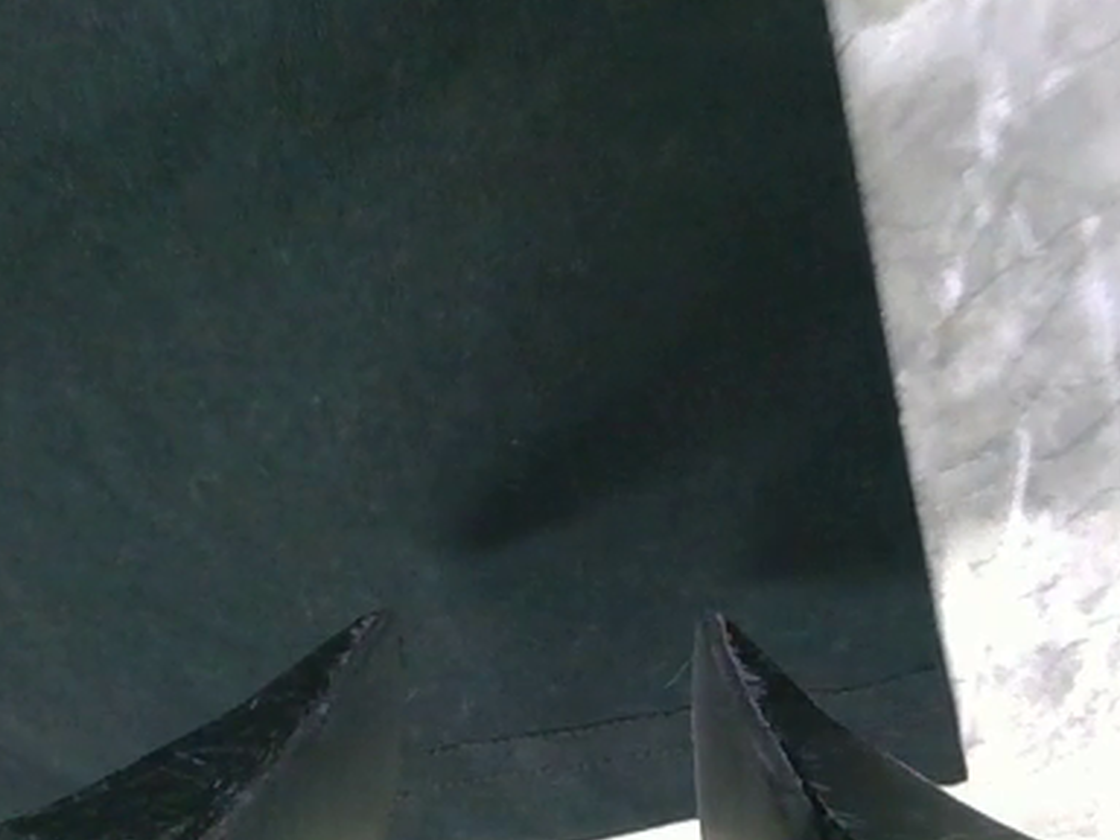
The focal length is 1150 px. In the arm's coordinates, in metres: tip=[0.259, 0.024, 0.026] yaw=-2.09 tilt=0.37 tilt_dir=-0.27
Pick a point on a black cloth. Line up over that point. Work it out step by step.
Black cloth: at (199, 234)
Going straight down, the gripper lands at: (560, 570)
Error right in the picture ~ -0.045 m
Error up in the picture ~ 0.048 m
Picture right, in the arm's axes = (cos(yaw), sin(yaw)) = (cos(-2.09), sin(-2.09)) = (-0.496, -0.868)
Picture up, in the arm's axes = (-sin(yaw), cos(yaw)) = (0.868, -0.496)
Move = error right * picture right + error up * picture up = -0.045 * (-0.496, -0.868) + 0.048 * (0.868, -0.496) = (0.064, 0.015) m
Goal = tip + move = (0.259, 0.024) + (0.064, 0.015) = (0.323, 0.039) m
Length of the move = sqrt(0.064**2 + 0.015**2) = 0.066 m
Already lined up (within 0.02 m)? 0.066 >= 0.02, so no
